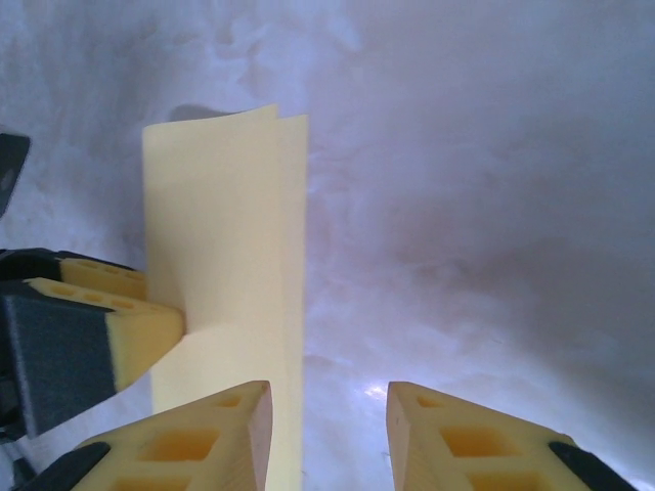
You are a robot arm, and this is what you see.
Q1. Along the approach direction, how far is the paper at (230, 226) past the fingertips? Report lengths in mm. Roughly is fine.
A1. Looking down the gripper's axis, the fingertips are behind the paper at (230, 226) by 102mm.

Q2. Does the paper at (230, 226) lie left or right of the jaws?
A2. From the hand's current position, the paper at (230, 226) is to the left.

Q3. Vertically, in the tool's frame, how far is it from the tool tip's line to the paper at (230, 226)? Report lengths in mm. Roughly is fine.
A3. To line the gripper up with the paper at (230, 226) in its own frame, it must move 2mm up.

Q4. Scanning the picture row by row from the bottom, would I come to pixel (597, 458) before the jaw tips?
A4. Yes.

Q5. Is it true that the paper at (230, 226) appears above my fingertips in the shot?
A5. Yes.

